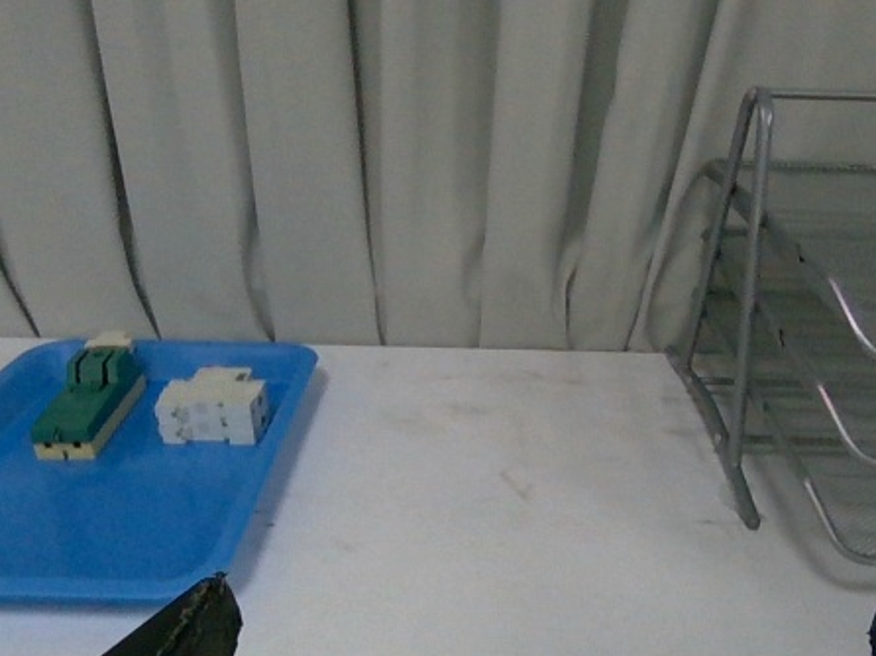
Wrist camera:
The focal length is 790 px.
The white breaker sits 60.1 centimetres from the camera.
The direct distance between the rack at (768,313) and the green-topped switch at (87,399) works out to 51.6 centimetres.
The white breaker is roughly 8.4 centimetres across.
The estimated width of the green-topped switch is 5.6 centimetres.
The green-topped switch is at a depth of 61.5 centimetres.
